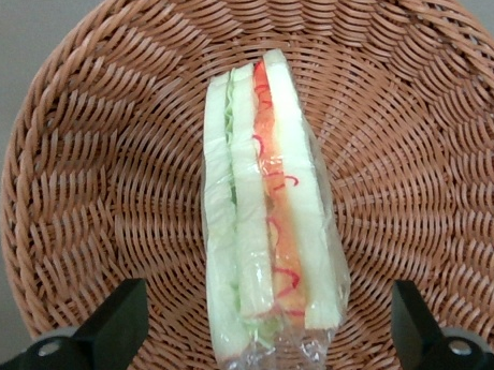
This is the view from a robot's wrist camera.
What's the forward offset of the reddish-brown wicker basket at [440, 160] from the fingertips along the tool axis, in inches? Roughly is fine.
Approximately 4 in.

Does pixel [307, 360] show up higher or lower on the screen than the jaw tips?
In the picture, pixel [307, 360] appears lower than the jaw tips.

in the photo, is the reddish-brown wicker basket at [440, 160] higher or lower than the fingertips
The reddish-brown wicker basket at [440, 160] is higher in the photo.

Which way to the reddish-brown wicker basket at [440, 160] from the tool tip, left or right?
My answer: right.

